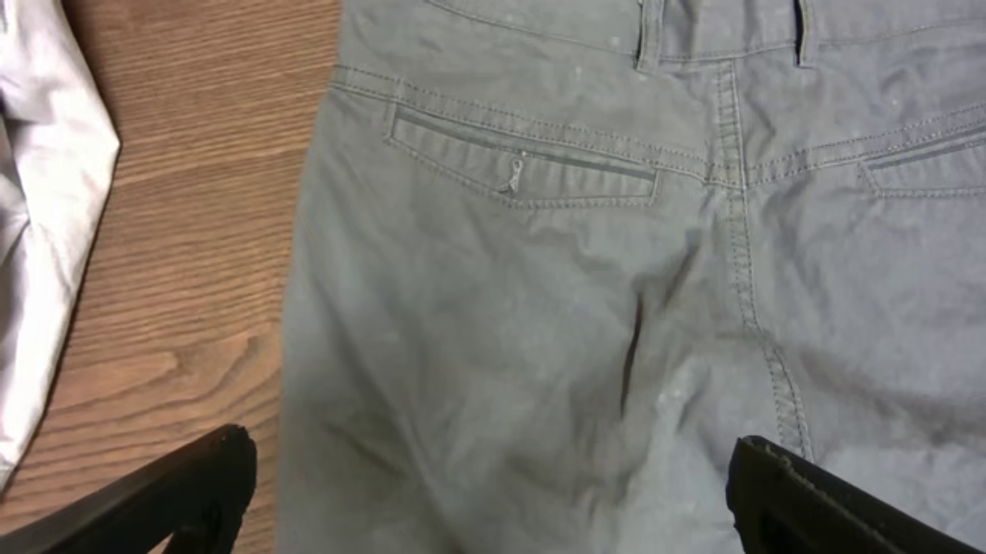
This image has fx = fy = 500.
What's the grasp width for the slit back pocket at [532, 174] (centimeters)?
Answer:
3.5cm wide.
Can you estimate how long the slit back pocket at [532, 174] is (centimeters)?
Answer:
It measures roughly 13.6cm.
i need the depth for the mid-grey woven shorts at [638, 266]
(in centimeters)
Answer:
Approximately 25.0cm.
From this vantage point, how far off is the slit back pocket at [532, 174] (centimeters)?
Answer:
25.4cm, roughly.
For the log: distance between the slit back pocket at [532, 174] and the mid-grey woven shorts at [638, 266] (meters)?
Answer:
0.071m or so.
